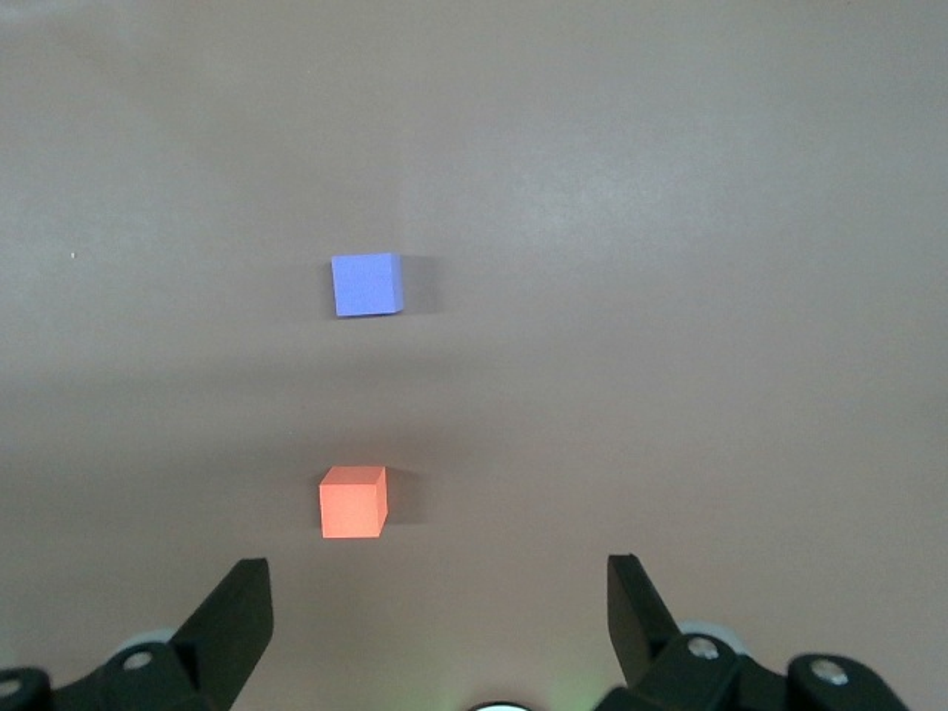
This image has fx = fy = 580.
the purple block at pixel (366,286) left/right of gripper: left
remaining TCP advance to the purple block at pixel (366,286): 16.6 inches
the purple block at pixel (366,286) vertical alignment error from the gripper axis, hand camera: up 3.3 inches
